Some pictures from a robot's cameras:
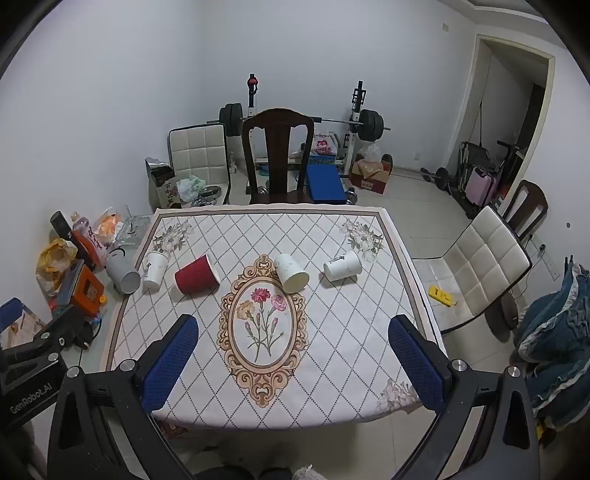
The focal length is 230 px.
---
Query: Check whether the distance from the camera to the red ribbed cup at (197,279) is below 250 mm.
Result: No
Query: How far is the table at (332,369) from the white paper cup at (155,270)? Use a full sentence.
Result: The straight-line distance between the table at (332,369) and the white paper cup at (155,270) is 517 mm.
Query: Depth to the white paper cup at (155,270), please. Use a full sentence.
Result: The depth at the white paper cup at (155,270) is 540 mm.
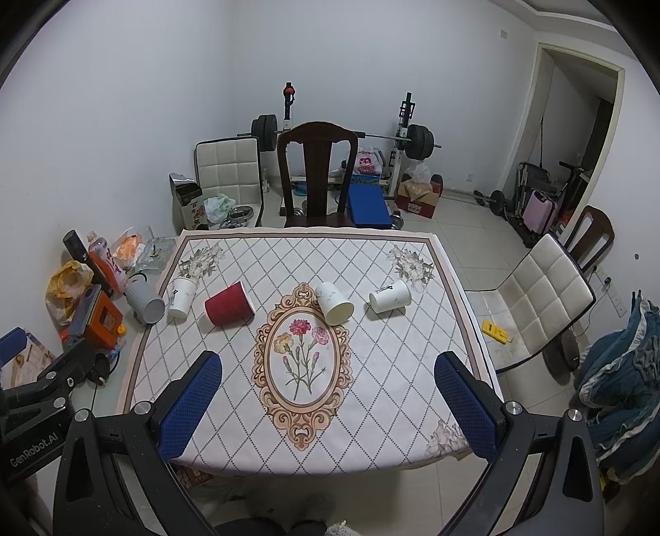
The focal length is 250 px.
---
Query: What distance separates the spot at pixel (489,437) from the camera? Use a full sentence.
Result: The photo places the spot at pixel (489,437) at a depth of 61 mm.
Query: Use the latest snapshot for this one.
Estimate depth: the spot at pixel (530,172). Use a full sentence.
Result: Along the camera's viewing axis, the spot at pixel (530,172) is 2031 mm out.
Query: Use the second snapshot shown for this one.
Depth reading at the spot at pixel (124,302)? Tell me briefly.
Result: The spot at pixel (124,302) sits 588 mm from the camera.
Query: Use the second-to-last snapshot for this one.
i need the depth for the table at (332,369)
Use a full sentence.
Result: The photo places the table at (332,369) at a depth of 452 mm.
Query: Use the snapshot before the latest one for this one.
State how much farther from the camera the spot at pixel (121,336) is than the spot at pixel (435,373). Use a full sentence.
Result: Behind the spot at pixel (435,373), at a greater camera distance, sits the spot at pixel (121,336), by 385 mm.
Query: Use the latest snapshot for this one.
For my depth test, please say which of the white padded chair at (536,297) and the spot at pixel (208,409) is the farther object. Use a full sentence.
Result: Depth comparison of the white padded chair at (536,297) and the spot at pixel (208,409): the farther is the white padded chair at (536,297).
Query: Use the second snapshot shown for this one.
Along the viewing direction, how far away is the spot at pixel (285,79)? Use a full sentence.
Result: Relative to the camera, the spot at pixel (285,79) sits at a depth of 1581 mm.
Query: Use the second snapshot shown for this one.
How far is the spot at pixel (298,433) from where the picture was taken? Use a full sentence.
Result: Relative to the camera, the spot at pixel (298,433) sits at a depth of 422 mm.
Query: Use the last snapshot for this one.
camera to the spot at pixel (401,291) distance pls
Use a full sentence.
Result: The spot at pixel (401,291) appears at a camera distance of 592 mm.
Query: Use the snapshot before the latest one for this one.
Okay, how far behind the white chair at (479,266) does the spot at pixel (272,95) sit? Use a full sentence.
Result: The spot at pixel (272,95) is farther from the camera than the white chair at (479,266) by 966 mm.
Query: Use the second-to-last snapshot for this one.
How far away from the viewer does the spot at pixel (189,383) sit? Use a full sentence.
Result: The spot at pixel (189,383) is at a depth of 406 mm.
